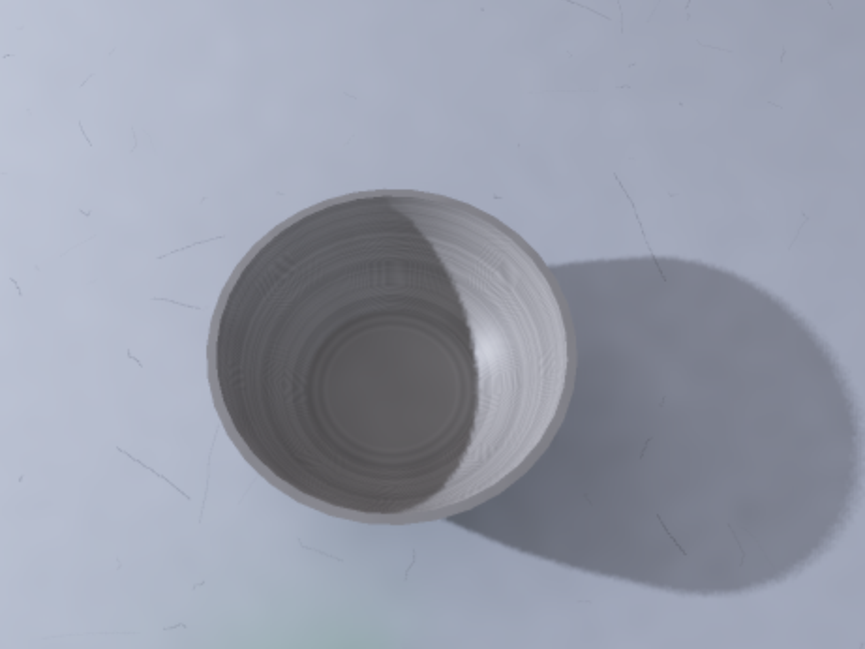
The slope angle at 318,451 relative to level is 41 degrees.
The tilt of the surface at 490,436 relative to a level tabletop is 46 degrees.
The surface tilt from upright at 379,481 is 48 degrees.
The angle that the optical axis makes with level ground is 63 degrees.
